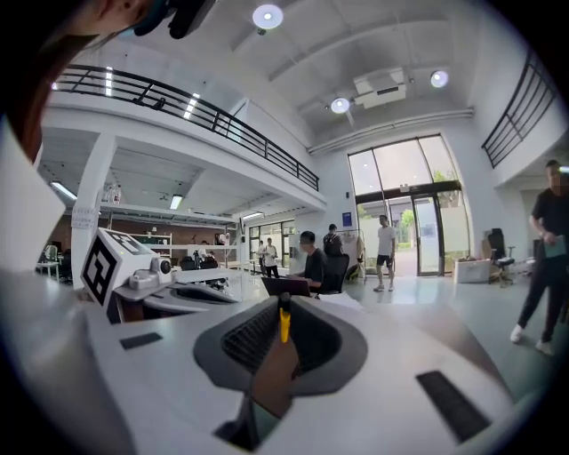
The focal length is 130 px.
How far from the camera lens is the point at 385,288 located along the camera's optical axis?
8.423 ft

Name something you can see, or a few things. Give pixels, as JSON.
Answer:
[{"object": "knife", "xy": [284, 323]}]

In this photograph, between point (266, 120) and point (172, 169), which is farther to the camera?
point (266, 120)

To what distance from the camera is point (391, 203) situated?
11.246ft

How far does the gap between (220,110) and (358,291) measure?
15.293 ft

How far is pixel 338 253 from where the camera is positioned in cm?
162.7

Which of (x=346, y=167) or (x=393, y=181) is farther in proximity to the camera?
(x=346, y=167)

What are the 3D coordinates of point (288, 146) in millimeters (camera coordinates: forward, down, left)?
(3647, -2413, -84)

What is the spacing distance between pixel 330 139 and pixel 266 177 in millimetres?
3535

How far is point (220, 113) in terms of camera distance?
6.052 feet

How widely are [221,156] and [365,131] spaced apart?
4220 millimetres

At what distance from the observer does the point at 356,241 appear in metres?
3.443

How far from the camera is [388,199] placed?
3457mm

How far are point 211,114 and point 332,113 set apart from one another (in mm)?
3903

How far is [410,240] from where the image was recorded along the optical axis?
9.937 feet

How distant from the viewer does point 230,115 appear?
2023 mm

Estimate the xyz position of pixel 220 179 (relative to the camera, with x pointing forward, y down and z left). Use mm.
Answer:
(2527, -971, 1334)

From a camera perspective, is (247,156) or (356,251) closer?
(247,156)
